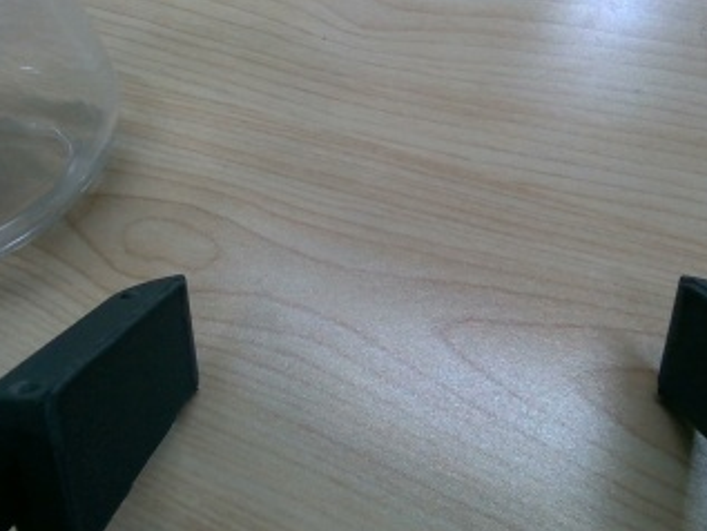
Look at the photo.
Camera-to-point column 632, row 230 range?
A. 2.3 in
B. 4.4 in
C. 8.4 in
B. 4.4 in
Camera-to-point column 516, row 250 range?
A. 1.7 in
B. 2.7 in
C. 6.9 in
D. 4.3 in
D. 4.3 in
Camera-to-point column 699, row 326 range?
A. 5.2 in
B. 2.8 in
B. 2.8 in
